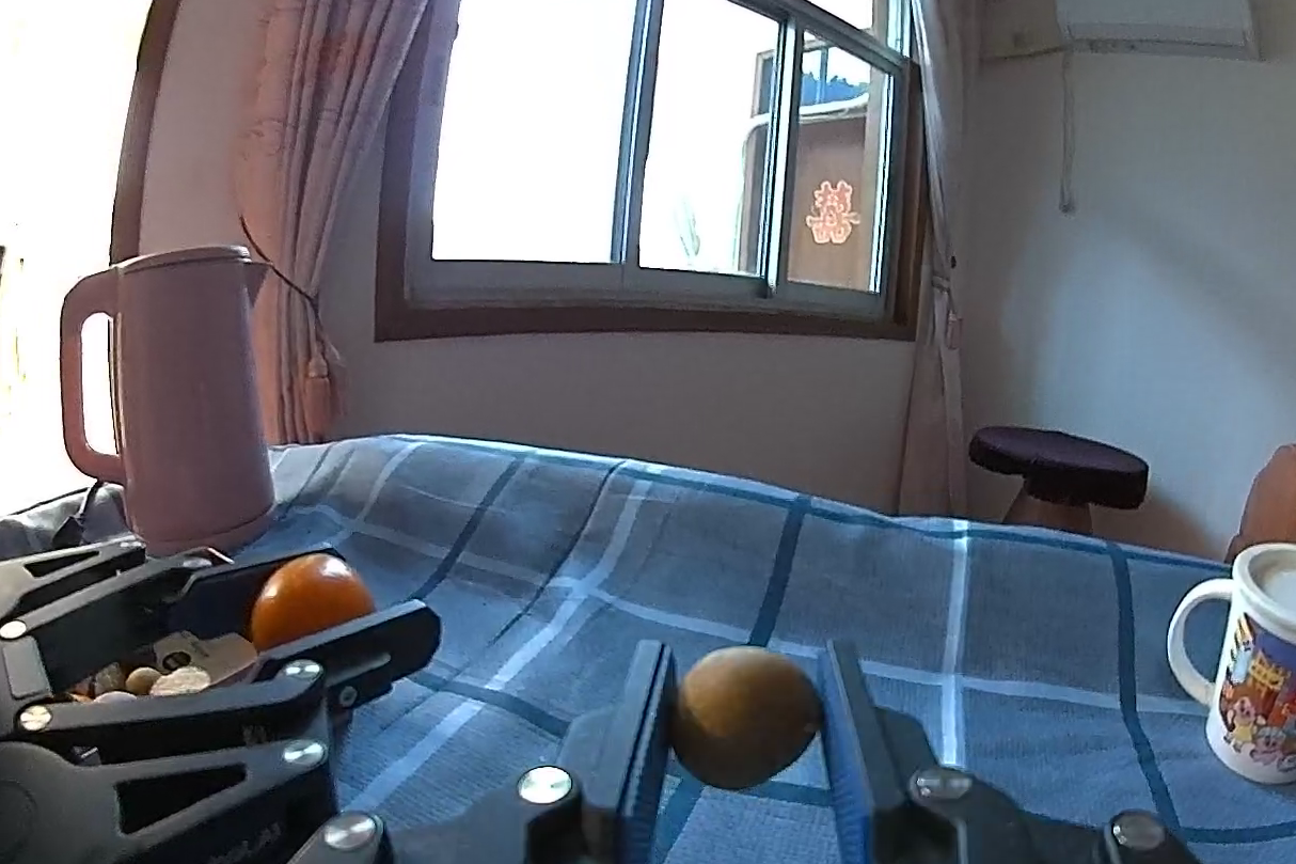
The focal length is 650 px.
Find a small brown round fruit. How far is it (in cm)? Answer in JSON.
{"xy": [745, 721], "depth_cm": 10.1}
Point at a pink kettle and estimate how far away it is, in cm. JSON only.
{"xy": [193, 474], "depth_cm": 35.7}
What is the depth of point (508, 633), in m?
0.333
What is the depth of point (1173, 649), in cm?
28.9
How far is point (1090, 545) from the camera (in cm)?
35.9
